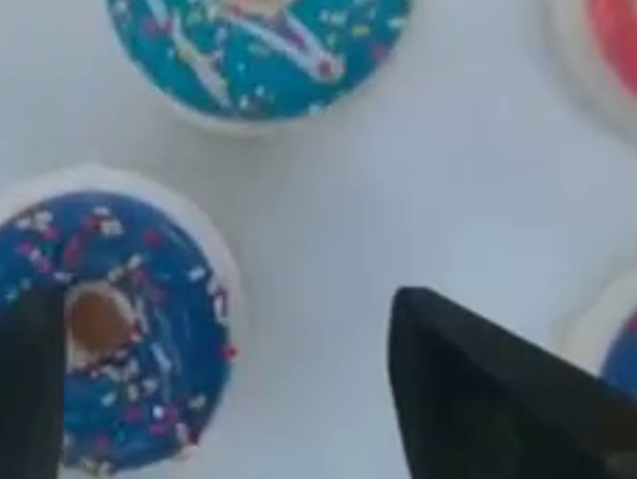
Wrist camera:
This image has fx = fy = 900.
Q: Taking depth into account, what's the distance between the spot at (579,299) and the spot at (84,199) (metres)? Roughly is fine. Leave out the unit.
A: 0.08
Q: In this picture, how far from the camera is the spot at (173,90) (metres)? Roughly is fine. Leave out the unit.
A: 0.13
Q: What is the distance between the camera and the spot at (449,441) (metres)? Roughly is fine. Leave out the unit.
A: 0.10
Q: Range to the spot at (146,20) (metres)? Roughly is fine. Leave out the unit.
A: 0.13
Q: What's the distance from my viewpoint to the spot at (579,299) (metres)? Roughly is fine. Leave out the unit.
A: 0.14
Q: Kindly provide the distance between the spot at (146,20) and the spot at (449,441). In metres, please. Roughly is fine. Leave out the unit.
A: 0.07
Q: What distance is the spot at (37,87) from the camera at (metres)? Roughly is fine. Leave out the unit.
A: 0.14
